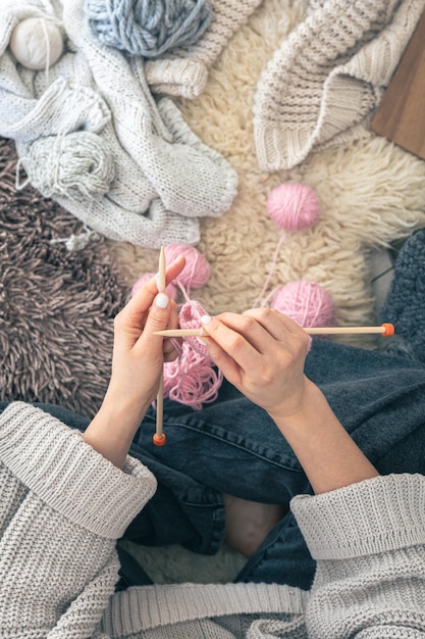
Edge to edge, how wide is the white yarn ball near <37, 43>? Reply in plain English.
To fit around the white yarn ball near <37, 43>, the fingers should spread 0.2 feet.
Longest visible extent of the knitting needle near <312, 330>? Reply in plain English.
Along its longest axis, the knitting needle near <312, 330> measures 0.8 feet.
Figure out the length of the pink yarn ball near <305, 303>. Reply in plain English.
Judging from the image, the pink yarn ball near <305, 303> is about 0.3 feet long.
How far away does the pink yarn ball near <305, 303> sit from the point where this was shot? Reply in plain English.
The depth of the pink yarn ball near <305, 303> is 4.2 feet.
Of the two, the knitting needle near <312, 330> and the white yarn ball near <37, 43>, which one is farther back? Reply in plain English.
Out of the knitting needle near <312, 330> and the white yarn ball near <37, 43>, the one further from the camera is the white yarn ball.
